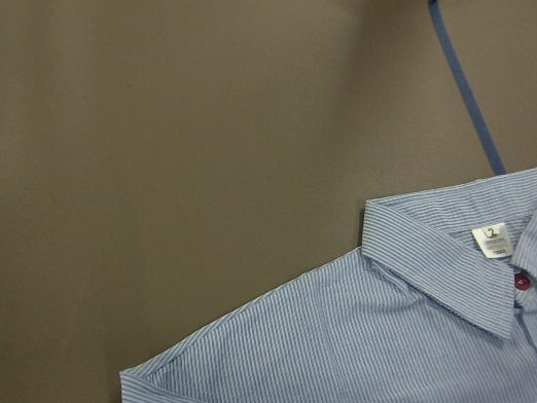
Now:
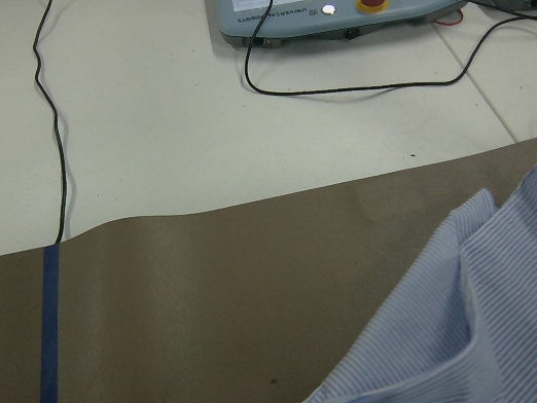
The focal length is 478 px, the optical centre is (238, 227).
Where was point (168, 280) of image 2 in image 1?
[68, 26]
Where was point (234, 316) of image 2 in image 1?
[109, 51]
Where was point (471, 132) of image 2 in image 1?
out of view
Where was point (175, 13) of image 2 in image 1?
out of view
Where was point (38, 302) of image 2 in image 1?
out of view
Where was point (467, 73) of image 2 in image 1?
out of view
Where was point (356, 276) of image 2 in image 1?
[196, 35]
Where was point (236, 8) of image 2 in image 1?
out of view
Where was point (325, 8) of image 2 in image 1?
out of view
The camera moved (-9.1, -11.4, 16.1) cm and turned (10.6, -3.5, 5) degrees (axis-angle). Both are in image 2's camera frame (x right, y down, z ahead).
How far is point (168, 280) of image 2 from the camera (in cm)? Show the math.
In image 1: (68, 26)
Lens distortion: small
Without the rotation = (68, 26) rotated by (-10.6, 3.5, -5) degrees = (97, 139)
Shift in y = 139 - 280 = -141 px
Pixels from centre = 139 - 227 = -88 px
Depth = (focal length * move down - pixels from centre * move ahead) / shift = (478 * (-11.4) - (-88) * 16.1) / (-141) = (-5449.2 - (-1416.8)) / (-141) = -4032.4 / (-141) = 28.6 cm
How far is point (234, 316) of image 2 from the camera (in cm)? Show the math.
In image 1: (109, 51)
Lens distortion: small
Without the rotation = (109, 51) rotated by (-10.6, 3.5, -5) degrees = (135, 157)
Shift in y = 157 - 316 = -159 px
Pixels from centre = 157 - 227 = -70 px
Depth = (focal length * move down - pixels from centre * move ahead) / shift = (478 * (-11.4) - (-70) * 16.1) / (-159) = (-5449.2 - (-1127)) / (-159) = -4322.2 / (-159) = 27.2 cm
